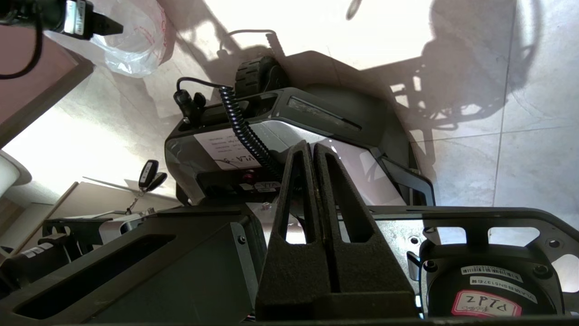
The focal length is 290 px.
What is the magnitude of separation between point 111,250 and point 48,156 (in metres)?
1.226

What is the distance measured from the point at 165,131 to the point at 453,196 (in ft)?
2.803

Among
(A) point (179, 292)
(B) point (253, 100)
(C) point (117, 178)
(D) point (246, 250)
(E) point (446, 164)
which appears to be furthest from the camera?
(C) point (117, 178)

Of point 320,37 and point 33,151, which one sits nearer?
point 320,37

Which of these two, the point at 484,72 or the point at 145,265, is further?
the point at 484,72

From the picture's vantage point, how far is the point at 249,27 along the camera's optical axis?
593 millimetres

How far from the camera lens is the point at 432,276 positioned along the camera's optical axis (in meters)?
0.243

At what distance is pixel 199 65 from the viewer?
27.23 inches

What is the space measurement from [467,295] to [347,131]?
28.0 cm

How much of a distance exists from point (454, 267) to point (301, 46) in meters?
0.494

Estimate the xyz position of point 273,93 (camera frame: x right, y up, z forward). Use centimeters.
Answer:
(-2.7, 11.1, 47.2)

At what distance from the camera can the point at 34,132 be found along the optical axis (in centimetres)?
114.0

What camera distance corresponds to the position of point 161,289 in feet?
0.879

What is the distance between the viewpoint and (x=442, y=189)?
777 mm

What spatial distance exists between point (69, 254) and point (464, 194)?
892 mm

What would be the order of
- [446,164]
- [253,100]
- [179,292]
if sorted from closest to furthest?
[179,292]
[253,100]
[446,164]

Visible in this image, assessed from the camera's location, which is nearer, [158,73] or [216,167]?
[216,167]

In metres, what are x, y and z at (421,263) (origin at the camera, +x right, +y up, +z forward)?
(0.115, -0.088, 0.254)

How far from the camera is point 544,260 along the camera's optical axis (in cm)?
21.8

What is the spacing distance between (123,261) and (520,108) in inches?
28.03

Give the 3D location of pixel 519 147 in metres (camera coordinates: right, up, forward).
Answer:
(0.493, 0.033, 0.624)

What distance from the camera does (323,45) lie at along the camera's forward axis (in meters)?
0.583

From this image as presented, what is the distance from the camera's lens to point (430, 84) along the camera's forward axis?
0.578 meters
